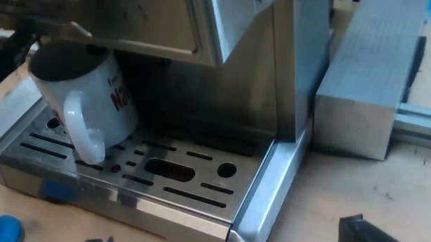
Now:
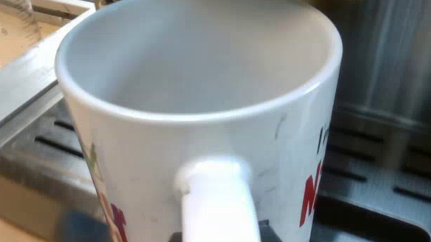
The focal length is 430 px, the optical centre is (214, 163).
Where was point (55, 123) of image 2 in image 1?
[30, 135]
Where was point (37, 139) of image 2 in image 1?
[21, 144]
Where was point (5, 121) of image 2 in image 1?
[4, 135]
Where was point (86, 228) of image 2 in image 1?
[50, 187]
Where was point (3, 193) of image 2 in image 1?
[8, 174]
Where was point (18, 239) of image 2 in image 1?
[18, 198]
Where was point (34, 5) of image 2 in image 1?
hidden
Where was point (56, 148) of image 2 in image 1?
[31, 149]
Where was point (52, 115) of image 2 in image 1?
[29, 130]
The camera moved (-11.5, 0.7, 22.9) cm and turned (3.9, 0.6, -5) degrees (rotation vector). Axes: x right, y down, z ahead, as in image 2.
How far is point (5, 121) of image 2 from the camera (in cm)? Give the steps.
Match in image 1: (4, 135)
Lens distortion: small
Without the rotation = (4, 135) rotated by (-3.9, -0.6, 5) degrees = (1, 146)
Parallax in y = 146 - 121 = 25 px
Pixels from centre = 146 - 163 = -17 px
Depth = (focal length × move down - pixels from centre × move ahead) / parallax = (430 × 0.7 - (-17) × 22.9) / 25 = (301 - (-389.3)) / 25 = 690.3 / 25 = 27.6 cm
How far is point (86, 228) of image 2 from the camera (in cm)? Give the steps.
Match in image 1: (50, 187)
Lens distortion: small
Without the rotation = (50, 187) rotated by (-3.9, -0.6, 5) degrees = (41, 202)
Parallax in x = 41 - 86 = -45 px
Pixels from centre = 41 - 214 = -173 px
Depth = (focal length × move right - pixels from centre × move ahead) / parallax = (430 × (-11.5) - (-173) × 22.9) / (-45) = (-4945 - (-3961.7)) / (-45) = -983.3 / (-45) = 21.9 cm
